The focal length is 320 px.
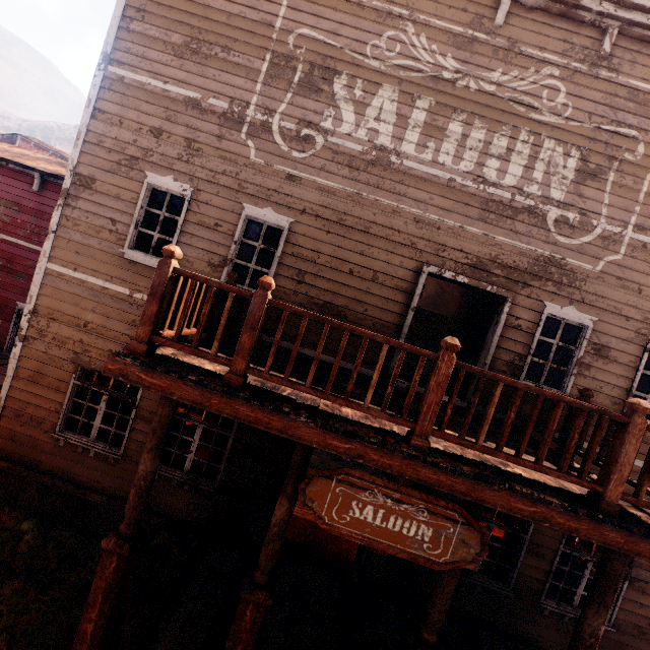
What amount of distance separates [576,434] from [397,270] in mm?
3875

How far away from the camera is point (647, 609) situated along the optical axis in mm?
6215

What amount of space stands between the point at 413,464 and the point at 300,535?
5.57 meters

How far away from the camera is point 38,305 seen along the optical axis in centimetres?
648

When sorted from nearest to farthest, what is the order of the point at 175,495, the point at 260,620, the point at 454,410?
the point at 260,620
the point at 454,410
the point at 175,495

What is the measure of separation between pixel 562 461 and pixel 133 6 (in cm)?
1006

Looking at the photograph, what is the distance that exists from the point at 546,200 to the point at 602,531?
5509 millimetres

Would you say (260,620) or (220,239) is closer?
(260,620)

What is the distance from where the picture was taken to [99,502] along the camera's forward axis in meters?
6.41

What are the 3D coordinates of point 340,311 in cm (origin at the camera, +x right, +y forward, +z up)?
(30, 627, 26)

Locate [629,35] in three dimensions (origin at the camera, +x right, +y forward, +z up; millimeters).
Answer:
(5564, 5945, 5304)

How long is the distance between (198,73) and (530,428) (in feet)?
26.1

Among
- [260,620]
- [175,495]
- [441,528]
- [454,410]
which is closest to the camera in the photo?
[441,528]

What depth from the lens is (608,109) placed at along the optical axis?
6.03 m

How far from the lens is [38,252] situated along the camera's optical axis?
30.9 ft

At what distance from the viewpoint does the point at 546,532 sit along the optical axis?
6234 millimetres

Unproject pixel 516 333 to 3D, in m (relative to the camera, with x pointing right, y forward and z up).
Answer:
(3.64, 6.17, -0.16)

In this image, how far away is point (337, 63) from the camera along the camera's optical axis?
617 cm

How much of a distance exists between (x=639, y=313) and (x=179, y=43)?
10.1m

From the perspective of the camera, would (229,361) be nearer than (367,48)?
Yes

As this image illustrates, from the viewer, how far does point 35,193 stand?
30.8 feet

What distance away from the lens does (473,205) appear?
6129 millimetres
